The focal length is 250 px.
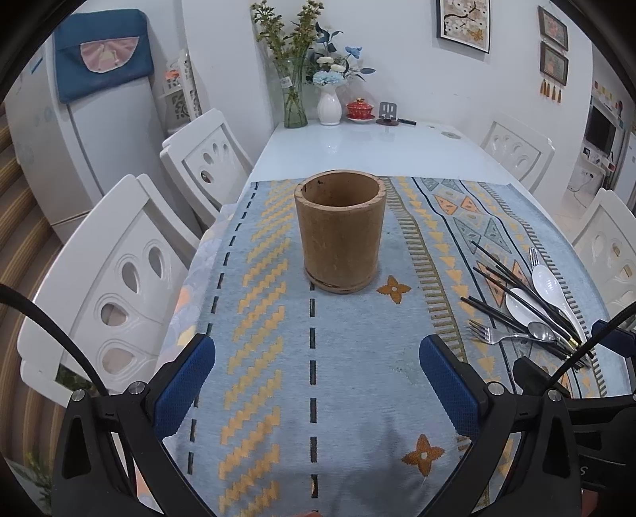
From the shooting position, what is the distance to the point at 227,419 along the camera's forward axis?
203 mm

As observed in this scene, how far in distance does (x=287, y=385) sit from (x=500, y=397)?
21.1 centimetres

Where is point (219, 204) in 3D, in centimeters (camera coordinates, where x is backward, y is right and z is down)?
(-57.1, -24.4, -15.4)

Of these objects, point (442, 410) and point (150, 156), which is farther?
point (150, 156)

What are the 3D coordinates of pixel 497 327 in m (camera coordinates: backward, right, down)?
(-0.245, 0.234, 0.080)

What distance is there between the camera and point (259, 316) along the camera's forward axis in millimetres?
286

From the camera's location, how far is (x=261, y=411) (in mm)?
209

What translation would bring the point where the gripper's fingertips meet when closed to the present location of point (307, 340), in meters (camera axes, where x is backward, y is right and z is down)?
(-0.131, -0.010, 0.049)

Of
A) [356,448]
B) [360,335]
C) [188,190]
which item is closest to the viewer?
[356,448]

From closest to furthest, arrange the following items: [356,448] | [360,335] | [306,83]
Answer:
[356,448] → [360,335] → [306,83]

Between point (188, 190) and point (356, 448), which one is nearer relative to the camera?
point (356, 448)

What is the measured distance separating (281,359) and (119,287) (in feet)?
0.811

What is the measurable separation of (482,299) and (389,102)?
3.083 ft

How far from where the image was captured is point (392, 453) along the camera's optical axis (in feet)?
0.559

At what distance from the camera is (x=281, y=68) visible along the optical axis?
677 mm

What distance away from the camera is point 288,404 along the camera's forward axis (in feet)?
0.702

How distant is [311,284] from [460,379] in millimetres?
253

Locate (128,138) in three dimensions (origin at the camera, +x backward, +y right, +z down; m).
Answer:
(-0.657, -0.748, -0.506)

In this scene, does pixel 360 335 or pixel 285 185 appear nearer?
pixel 360 335

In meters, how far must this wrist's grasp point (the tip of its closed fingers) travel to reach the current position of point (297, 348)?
0.139

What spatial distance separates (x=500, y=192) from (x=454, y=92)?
2.183 ft

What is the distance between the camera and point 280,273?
1.087 feet

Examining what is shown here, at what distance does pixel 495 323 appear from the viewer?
0.814 ft

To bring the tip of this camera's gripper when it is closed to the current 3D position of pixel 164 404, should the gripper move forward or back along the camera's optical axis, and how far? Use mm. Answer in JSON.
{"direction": "back", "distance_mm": 71}

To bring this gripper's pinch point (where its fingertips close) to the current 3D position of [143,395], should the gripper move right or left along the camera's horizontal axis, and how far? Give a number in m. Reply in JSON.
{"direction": "left", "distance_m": 0.058}

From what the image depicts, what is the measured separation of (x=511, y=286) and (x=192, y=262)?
19.74 inches

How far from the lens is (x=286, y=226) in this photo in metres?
0.400
